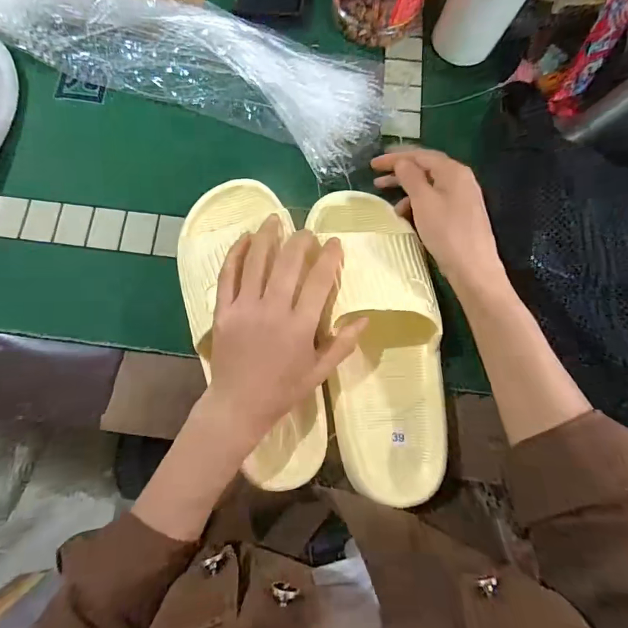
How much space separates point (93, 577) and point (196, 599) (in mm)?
80

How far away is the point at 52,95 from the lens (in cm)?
37.4

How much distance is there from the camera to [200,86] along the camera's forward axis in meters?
0.386

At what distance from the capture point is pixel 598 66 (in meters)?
0.401

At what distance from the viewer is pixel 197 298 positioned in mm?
326

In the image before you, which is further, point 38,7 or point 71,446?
point 71,446

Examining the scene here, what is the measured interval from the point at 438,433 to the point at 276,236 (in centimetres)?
19.9

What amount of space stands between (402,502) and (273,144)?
1.088ft

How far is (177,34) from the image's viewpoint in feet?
1.261

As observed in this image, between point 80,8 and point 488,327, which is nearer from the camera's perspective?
point 488,327

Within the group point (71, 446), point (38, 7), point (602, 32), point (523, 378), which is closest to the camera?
point (523, 378)

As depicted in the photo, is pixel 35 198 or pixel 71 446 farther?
pixel 71 446

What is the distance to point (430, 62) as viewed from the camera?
0.423m

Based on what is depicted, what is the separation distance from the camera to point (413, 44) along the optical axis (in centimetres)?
42.6

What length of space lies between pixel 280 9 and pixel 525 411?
44.5 centimetres

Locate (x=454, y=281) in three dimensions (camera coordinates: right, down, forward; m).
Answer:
(0.104, -0.028, 0.328)

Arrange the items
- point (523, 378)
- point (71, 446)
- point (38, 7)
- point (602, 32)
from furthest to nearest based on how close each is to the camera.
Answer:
1. point (71, 446)
2. point (602, 32)
3. point (38, 7)
4. point (523, 378)

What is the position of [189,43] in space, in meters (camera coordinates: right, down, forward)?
(-0.128, -0.278, 0.385)

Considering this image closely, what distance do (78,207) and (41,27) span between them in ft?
0.636

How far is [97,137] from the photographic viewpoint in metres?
0.376

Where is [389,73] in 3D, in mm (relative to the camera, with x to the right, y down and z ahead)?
(78, -254, 418)

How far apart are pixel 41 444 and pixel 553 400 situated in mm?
526

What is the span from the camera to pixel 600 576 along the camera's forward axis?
0.286m
